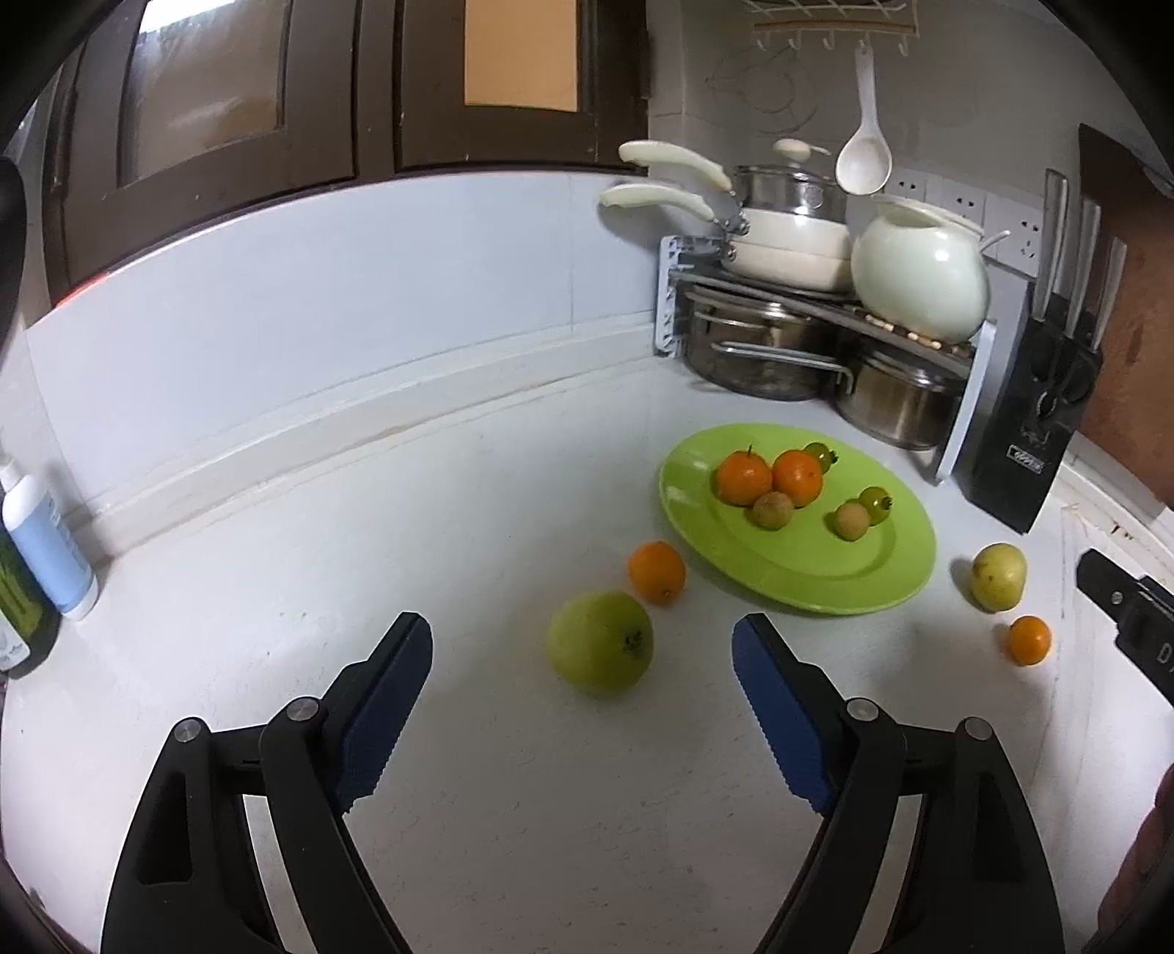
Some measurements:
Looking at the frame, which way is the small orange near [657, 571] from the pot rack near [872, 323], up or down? down
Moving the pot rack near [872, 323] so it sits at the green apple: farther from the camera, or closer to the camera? closer
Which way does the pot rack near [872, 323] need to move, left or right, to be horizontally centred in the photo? left
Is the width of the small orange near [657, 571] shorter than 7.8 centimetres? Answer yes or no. yes
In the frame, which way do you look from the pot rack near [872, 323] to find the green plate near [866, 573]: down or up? down
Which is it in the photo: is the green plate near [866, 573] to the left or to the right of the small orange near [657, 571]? right
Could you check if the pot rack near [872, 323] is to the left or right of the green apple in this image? right
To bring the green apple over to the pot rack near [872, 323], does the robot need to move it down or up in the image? up
